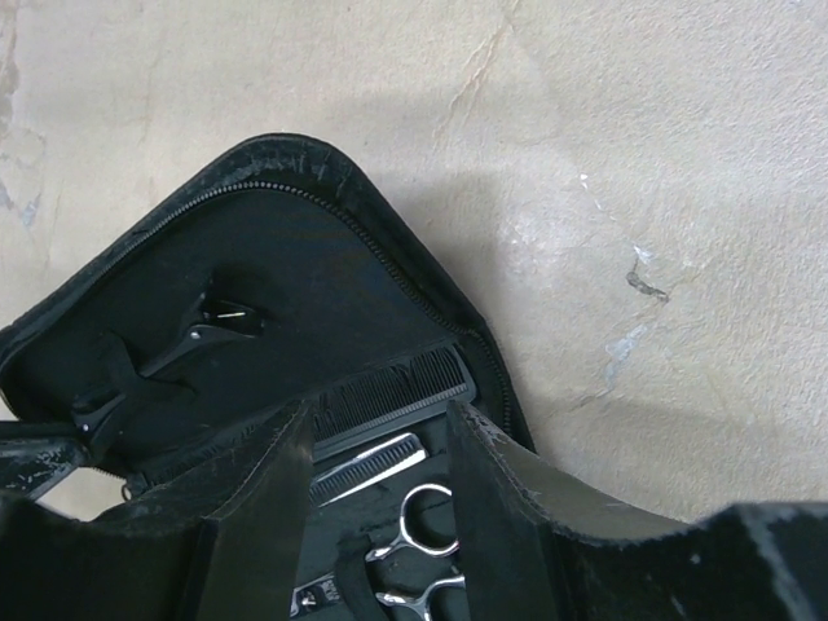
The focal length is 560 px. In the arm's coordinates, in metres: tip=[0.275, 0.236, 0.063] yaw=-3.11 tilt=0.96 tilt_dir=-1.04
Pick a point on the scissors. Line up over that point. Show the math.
Scissors: pixel (318, 594)
Spot straight below the gripper: (462, 394)
Offset right in the picture ≈ -0.058 m
Offset up in the picture ≈ -0.081 m
Picture right, in the arm's axes = (cos(yaw), sin(yaw)) = (cos(-3.11), sin(-3.11)) = (-1.000, -0.032)
Picture up, in the arm's axes = (-sin(yaw), cos(yaw)) = (0.032, -1.000)
Move = offset right · picture right + offset up · picture up = -0.058 · (-1.000, -0.032) + (-0.081) · (0.032, -1.000) = (0.055, 0.083) m
New position = tip + move = (0.275, 0.236) + (0.055, 0.083) = (0.330, 0.319) m
Distance to move = √(0.055² + 0.083²) = 0.100 m
Lined up already (within 0.02 m)? 0.100 ≥ 0.02, so no
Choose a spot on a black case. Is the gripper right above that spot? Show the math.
Black case: pixel (280, 238)
Spot straight below the gripper: (462, 394)
Offset right in the picture ≈ -0.037 m
Offset up in the picture ≈ 0.050 m
Picture right, in the arm's axes = (cos(yaw), sin(yaw)) = (cos(-3.11), sin(-3.11)) = (-1.000, -0.032)
Picture up, in the arm's axes = (-sin(yaw), cos(yaw)) = (0.032, -1.000)
Move = offset right · picture right + offset up · picture up = -0.037 · (-1.000, -0.032) + 0.050 · (0.032, -1.000) = (0.039, -0.049) m
New position = tip + move = (0.275, 0.236) + (0.039, -0.049) = (0.314, 0.187) m
Distance to move = √(0.039² + (-0.049)²) = 0.063 m
Lined up (within 0.02 m)? 0.063 ≥ 0.02, so no
